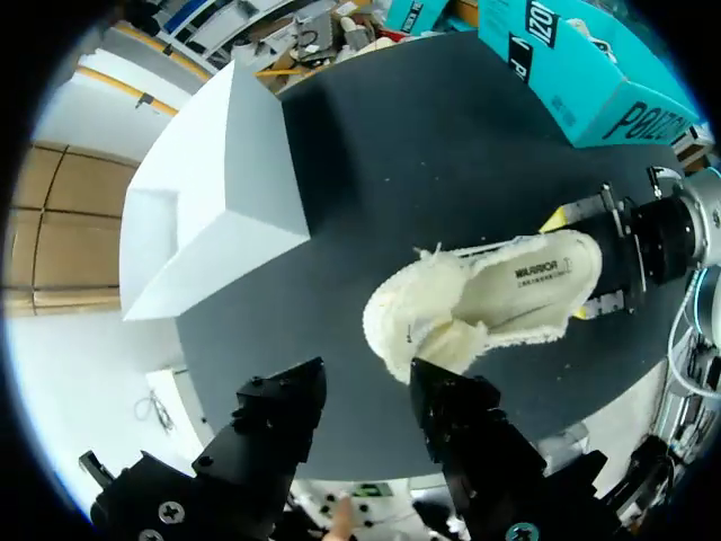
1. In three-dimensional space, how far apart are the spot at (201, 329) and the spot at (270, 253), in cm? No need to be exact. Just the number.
24
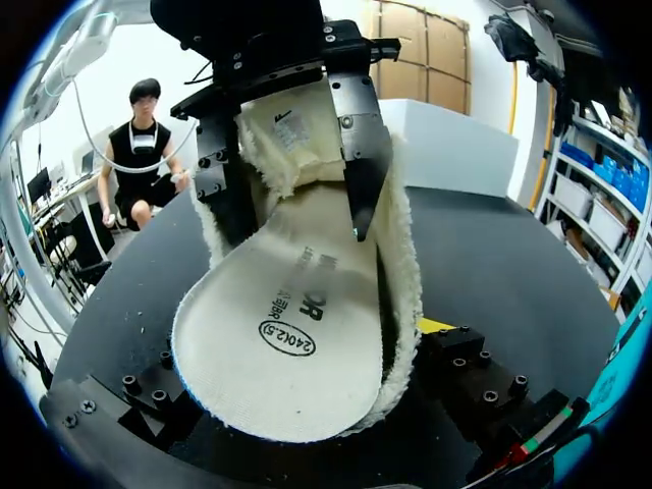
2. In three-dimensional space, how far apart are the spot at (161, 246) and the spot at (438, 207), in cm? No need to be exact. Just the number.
35
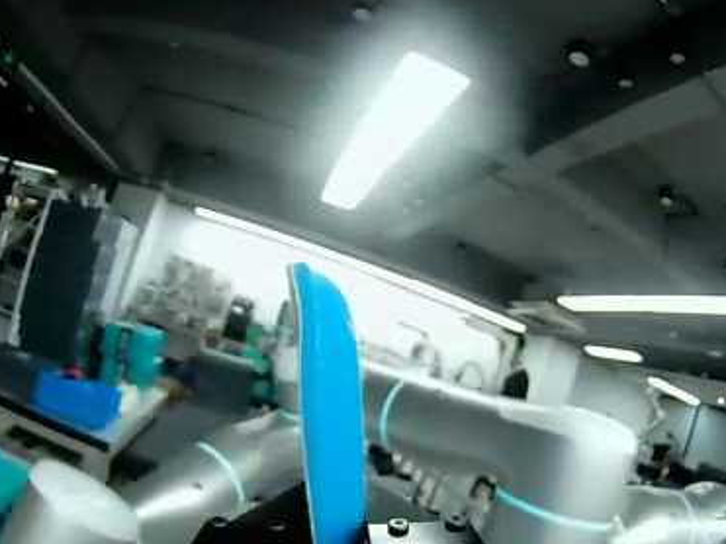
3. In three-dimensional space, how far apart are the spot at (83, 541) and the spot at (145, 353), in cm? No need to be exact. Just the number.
198
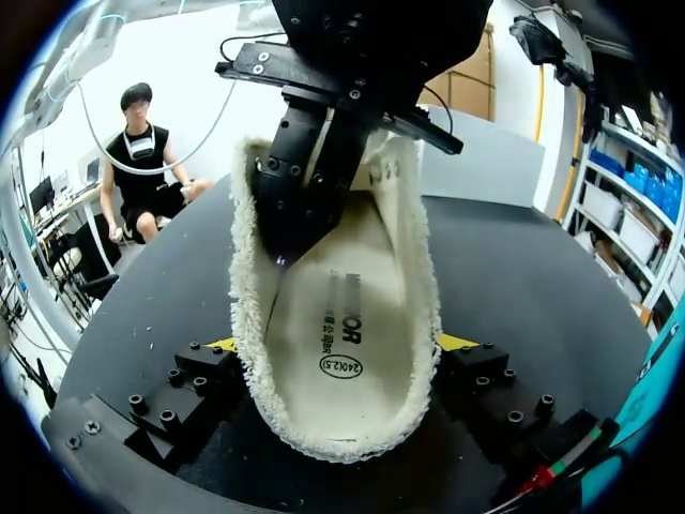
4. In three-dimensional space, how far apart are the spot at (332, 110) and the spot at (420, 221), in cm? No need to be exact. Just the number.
6
